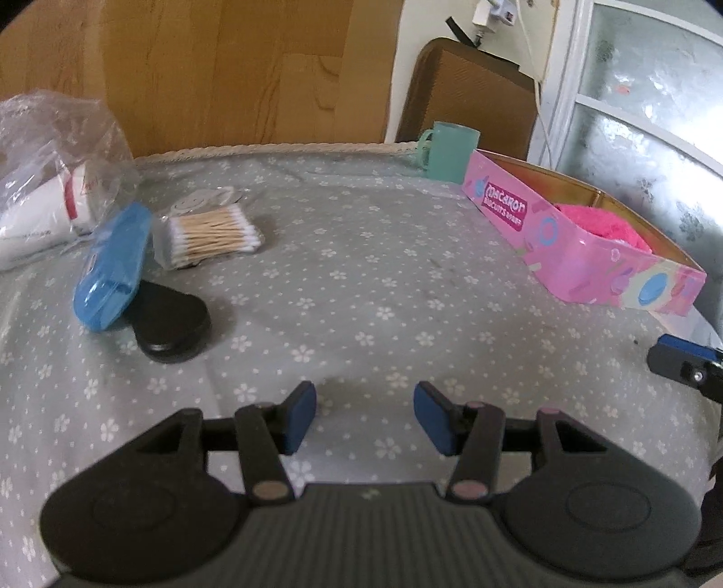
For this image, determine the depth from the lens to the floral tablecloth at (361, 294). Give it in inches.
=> 8.8
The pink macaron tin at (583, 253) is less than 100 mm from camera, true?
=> no
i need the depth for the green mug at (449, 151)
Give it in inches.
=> 18.4
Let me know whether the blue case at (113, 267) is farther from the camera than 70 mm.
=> yes
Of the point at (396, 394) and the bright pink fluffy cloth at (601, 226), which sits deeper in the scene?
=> bright pink fluffy cloth at (601, 226)
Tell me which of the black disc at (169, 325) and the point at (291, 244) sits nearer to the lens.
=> black disc at (169, 325)
